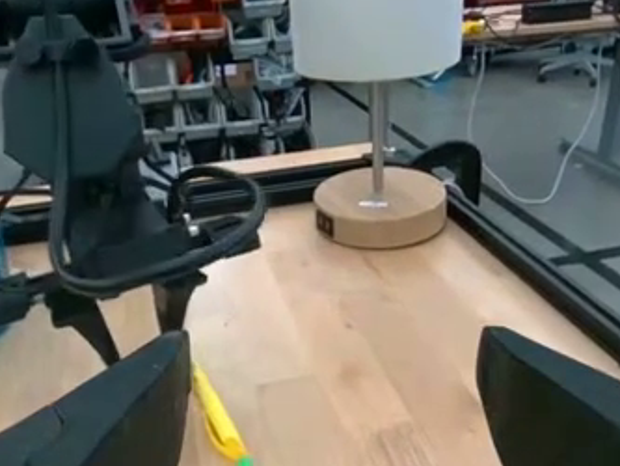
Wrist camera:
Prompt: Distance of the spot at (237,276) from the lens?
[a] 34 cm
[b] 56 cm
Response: [b]

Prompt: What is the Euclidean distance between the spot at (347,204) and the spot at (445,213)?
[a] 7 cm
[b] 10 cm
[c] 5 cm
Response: [b]

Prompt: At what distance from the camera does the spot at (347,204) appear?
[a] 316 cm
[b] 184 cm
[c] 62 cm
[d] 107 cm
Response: [c]

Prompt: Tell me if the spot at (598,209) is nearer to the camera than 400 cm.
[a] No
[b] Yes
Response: [b]

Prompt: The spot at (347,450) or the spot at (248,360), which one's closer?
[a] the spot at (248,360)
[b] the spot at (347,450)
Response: [b]

